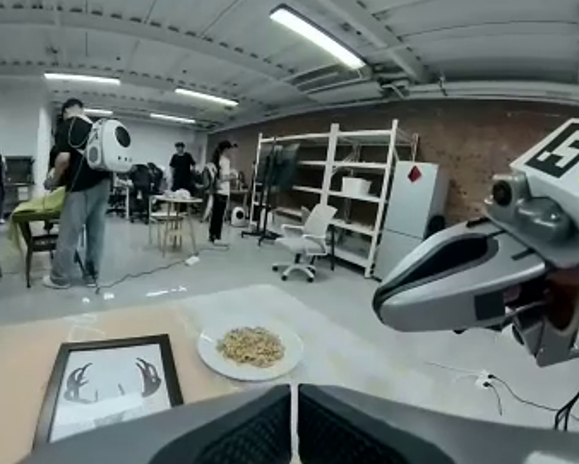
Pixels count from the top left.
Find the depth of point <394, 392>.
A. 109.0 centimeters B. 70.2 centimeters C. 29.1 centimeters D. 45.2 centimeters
C.

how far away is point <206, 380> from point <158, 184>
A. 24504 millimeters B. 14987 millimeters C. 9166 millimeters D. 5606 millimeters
D.

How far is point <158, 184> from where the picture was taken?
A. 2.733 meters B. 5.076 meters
B.

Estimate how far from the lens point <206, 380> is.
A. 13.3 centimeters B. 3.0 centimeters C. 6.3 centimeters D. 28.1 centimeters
D.

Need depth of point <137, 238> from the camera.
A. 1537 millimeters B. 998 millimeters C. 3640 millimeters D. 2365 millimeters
C.

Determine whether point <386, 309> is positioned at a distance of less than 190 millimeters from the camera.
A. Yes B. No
A.

